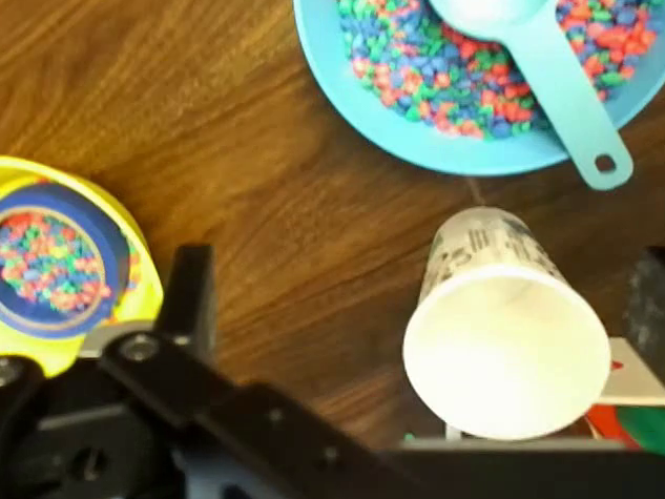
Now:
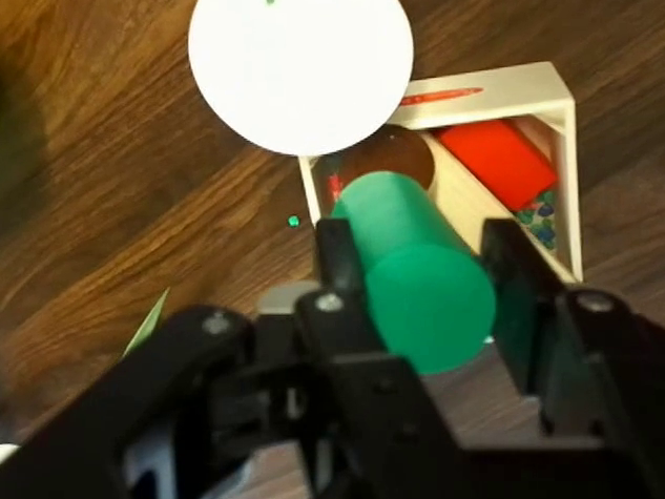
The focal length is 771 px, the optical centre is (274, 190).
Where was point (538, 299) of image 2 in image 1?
on the gripper
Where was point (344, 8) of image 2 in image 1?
[551, 326]
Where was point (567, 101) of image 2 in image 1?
out of view
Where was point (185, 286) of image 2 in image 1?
hidden
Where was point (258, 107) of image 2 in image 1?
[455, 393]
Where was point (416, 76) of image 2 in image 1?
hidden
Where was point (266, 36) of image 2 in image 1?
[474, 335]
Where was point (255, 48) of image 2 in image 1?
[462, 344]
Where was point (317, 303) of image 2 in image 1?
on the gripper
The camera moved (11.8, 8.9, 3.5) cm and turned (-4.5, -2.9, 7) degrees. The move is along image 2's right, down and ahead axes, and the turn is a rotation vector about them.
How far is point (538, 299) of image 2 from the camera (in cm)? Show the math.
Same point in image 1: it moves with the camera, so can't triangulate
Depth by eye ≈ 13.4 cm
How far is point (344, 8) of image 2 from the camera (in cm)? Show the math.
Same point in image 1: (551, 326)
Lens distortion: small
Corrected for the turn = (551, 326) rotated by (4.5, 2.9, -7) degrees = (604, 229)
Parallax in x = 604 − 344 = 260 px
Pixels from centre = 604 − 274 = 330 px
Depth = (focal length × move right − pixels from centre × move ahead) / parallax = (771 × 11.8 − 330 × 3.5) / 260 = (9097.8 − 1155) / 260 = 7942.8 / 260 = 30.5 cm
